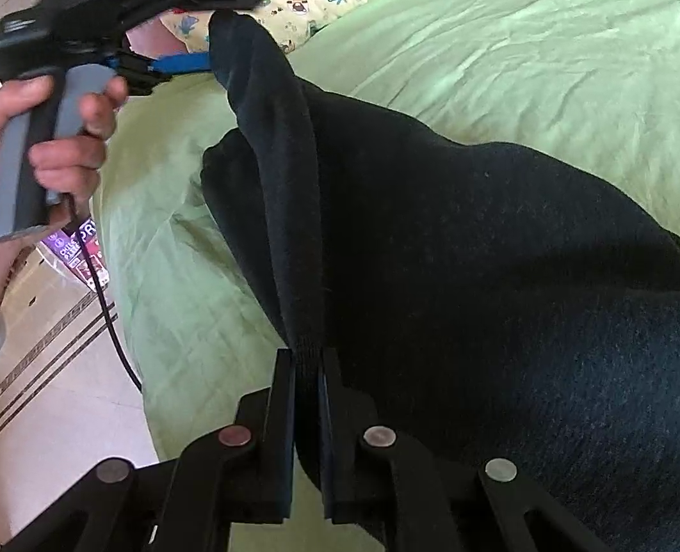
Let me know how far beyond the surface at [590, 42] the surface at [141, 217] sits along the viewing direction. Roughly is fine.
Looks like 5 inches.

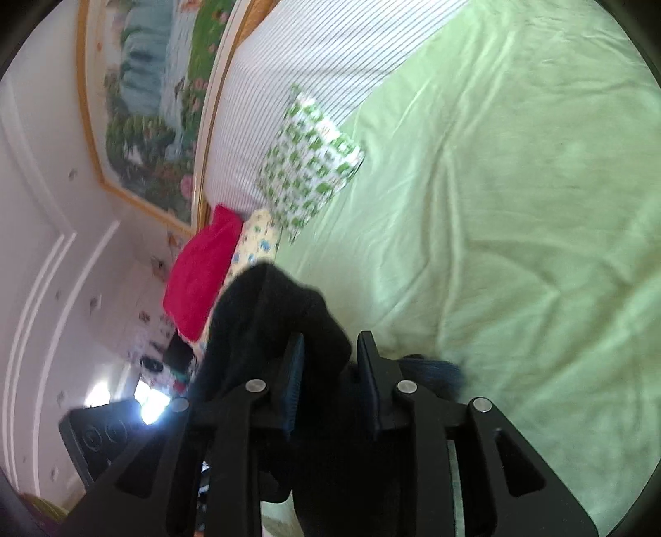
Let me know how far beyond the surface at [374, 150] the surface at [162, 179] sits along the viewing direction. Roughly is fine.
Looks like 29 inches.

